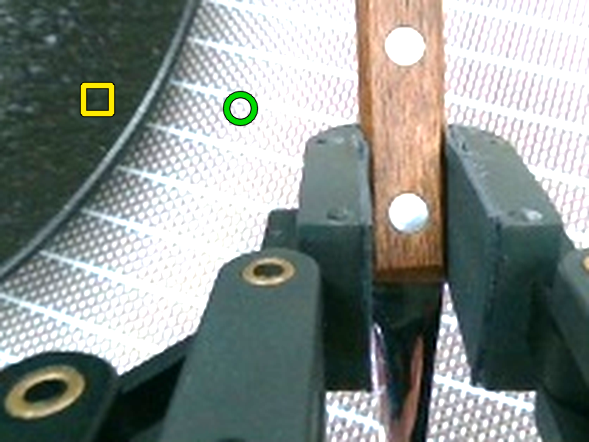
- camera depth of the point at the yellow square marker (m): 0.14
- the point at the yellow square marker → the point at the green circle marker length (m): 0.03
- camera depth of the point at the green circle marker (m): 0.16
